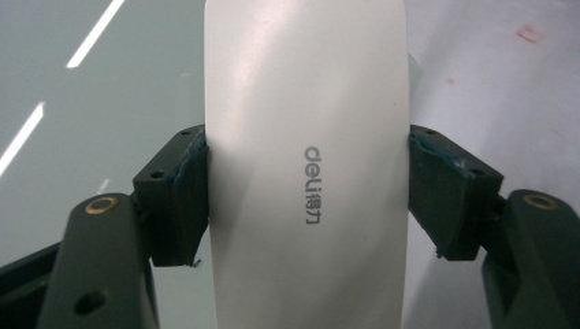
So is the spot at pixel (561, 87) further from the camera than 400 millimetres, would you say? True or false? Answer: false
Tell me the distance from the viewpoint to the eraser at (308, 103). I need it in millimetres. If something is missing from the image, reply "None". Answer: around 93 millimetres
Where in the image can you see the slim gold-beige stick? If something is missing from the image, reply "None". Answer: None
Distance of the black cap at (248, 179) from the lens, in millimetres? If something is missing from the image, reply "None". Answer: None
